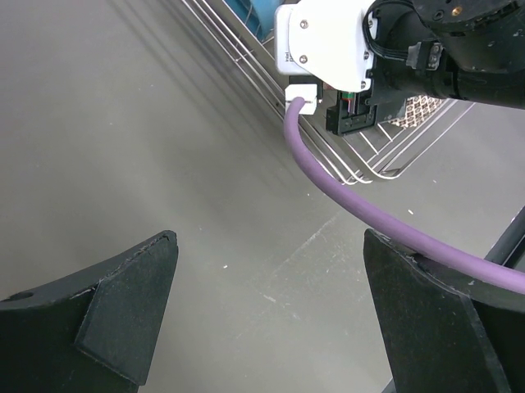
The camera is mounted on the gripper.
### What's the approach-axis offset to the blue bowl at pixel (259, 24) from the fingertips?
291 millimeters

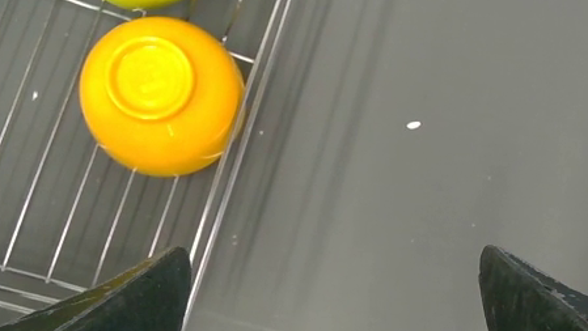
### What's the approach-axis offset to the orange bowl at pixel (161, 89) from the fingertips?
169 millimeters

